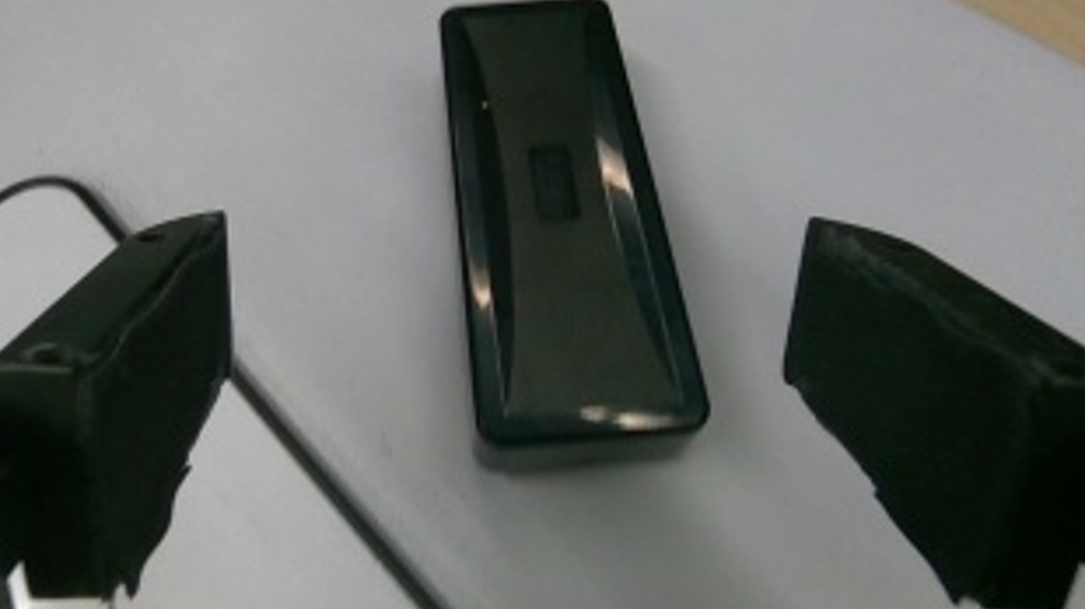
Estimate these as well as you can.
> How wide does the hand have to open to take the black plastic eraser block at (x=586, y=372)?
Roughly 1.9 in.
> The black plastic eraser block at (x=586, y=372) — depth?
Depth: 6.5 in.
